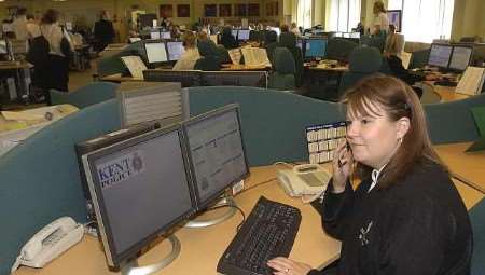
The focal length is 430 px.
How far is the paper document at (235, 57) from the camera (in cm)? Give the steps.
Edge pixels: (234, 48), (235, 64)
Real span across the view: about 25.9 cm
Apparent span = sqrt((235 - 234)^2 + (64 - 48)^2) = 16 px
Depth = focal length * real span / apparent span = 430 * 25.9 / 16 = 696.1 cm
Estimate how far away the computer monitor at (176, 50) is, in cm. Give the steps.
Edge pixels: (175, 41), (175, 60)
Real span across the view: about 30.0 cm
Apparent span = 60 - 41 = 19 px
Depth = focal length * real span / apparent span = 430 * 30.0 / 19 = 678.9 cm
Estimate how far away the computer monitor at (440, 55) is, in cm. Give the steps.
Edge pixels: (442, 44), (438, 67)
Real span across the view: about 29.3 cm
Apparent span = sqrt((442 - 438)^2 + (67 - 44)^2) = 23 px
Depth = focal length * real span / apparent span = 430 * 29.3 / 23 = 547.8 cm
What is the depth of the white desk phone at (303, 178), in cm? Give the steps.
Edge pixels: (278, 180), (330, 175)
Real span across the view: about 23.6 cm
Apparent span = sqrt((330 - 278)^2 + (180 - 175)^2) = 52 px
Depth = focal length * real span / apparent span = 430 * 23.6 / 52 = 195.2 cm
